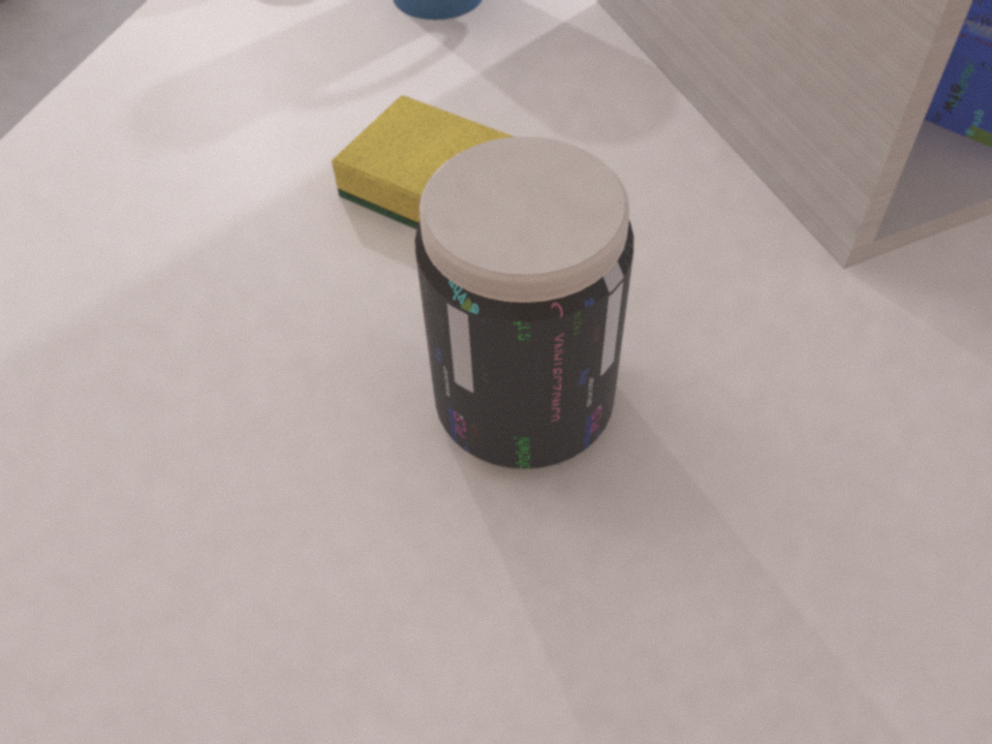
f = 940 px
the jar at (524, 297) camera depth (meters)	0.349
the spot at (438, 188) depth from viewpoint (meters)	0.371
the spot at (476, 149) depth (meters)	0.385
